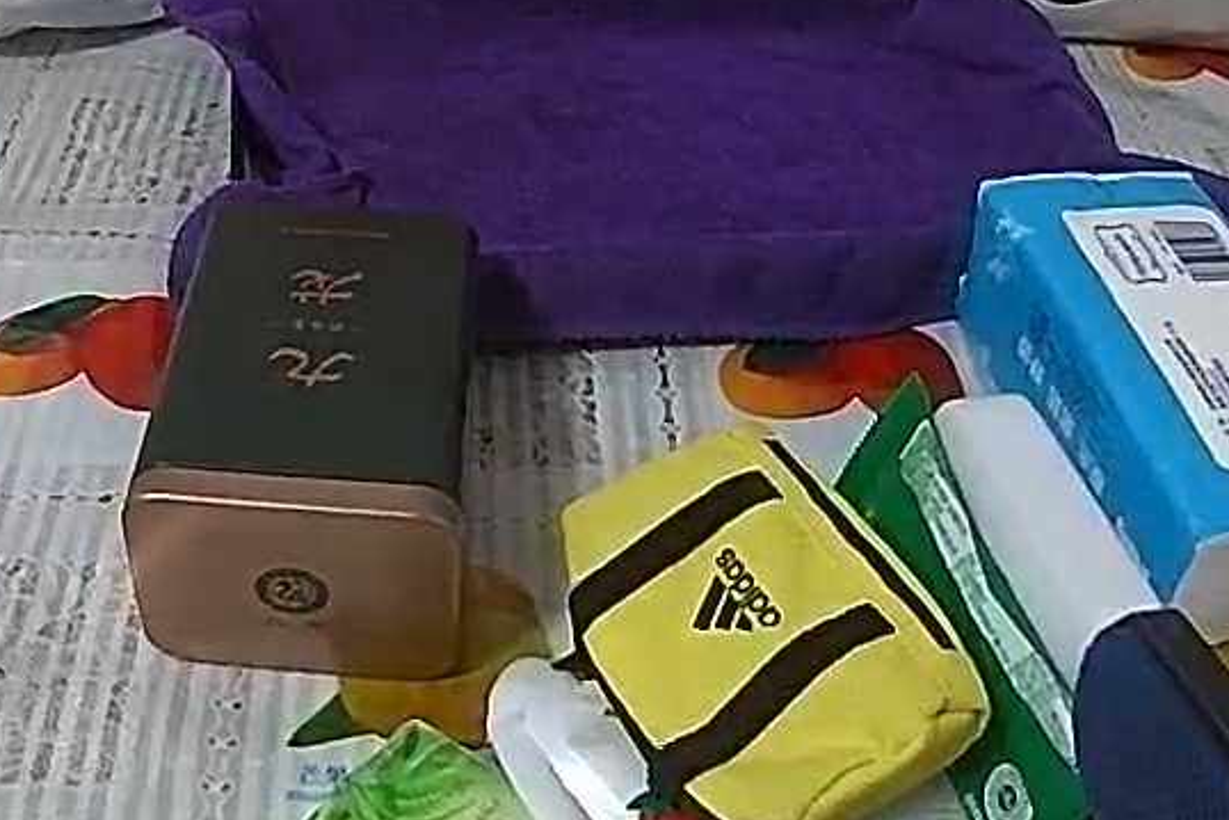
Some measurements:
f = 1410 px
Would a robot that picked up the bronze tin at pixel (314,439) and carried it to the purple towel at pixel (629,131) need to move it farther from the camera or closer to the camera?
Farther.

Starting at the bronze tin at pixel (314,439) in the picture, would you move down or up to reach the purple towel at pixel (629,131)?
Up.

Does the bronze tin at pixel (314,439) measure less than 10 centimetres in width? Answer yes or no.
Yes.

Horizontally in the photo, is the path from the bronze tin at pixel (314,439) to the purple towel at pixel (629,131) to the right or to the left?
Right.

